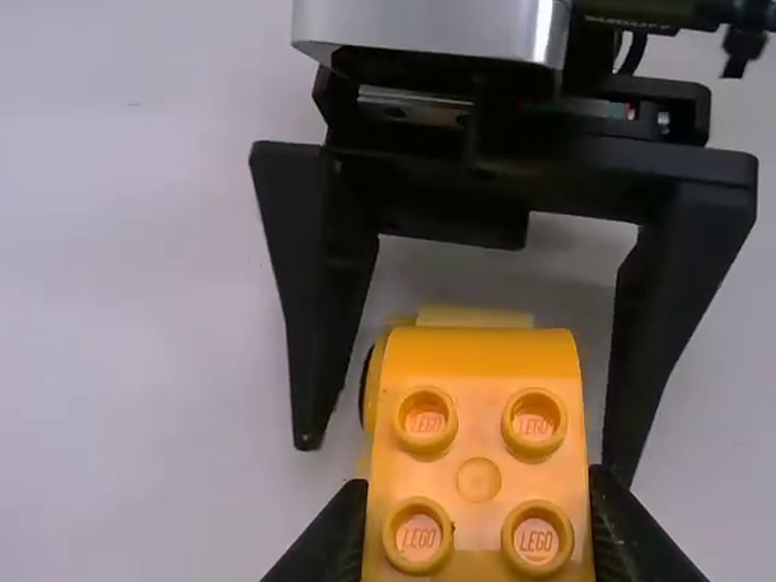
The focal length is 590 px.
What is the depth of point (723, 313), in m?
0.205
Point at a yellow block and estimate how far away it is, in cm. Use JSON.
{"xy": [477, 529], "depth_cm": 8.3}
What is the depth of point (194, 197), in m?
0.242
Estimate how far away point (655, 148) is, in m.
0.136
